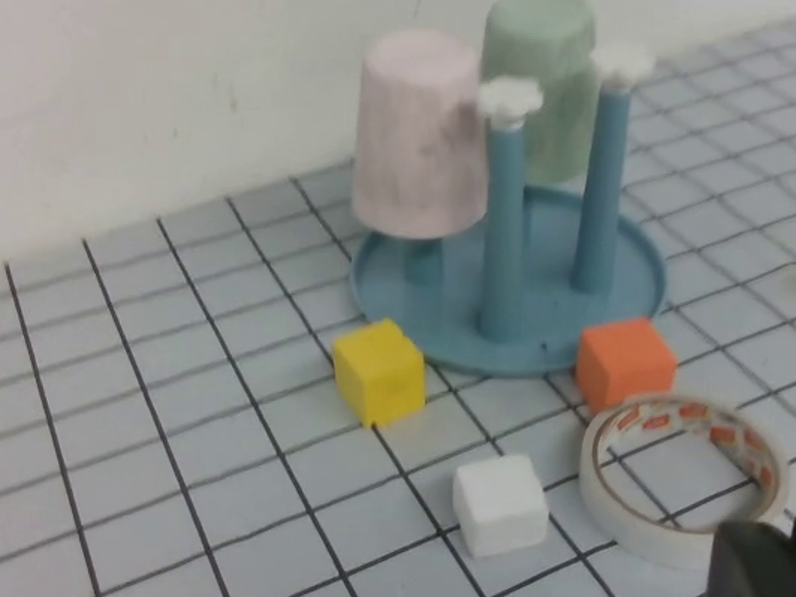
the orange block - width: 4.9cm
